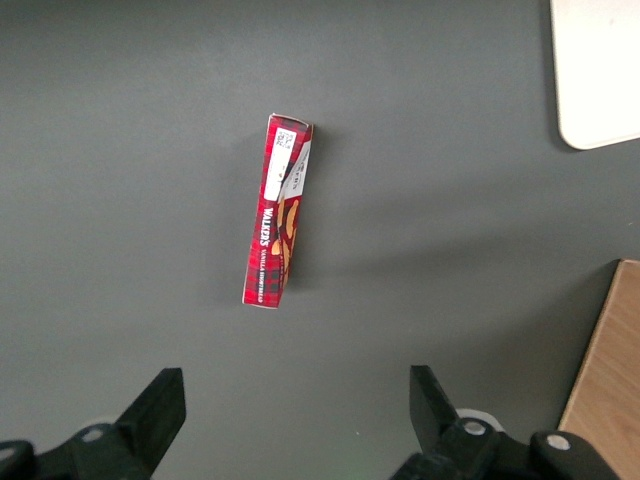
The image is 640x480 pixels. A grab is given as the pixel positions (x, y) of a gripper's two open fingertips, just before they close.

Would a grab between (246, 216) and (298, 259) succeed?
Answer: Yes

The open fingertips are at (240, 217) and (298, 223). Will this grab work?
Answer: Yes

